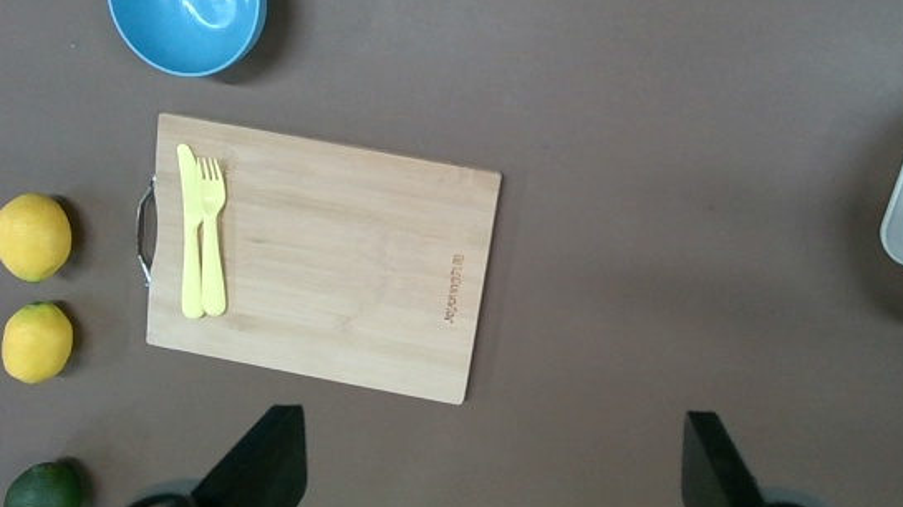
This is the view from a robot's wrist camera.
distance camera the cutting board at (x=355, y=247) Approx. 62.1 centimetres
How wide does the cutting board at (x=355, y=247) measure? Approx. 32.5 centimetres
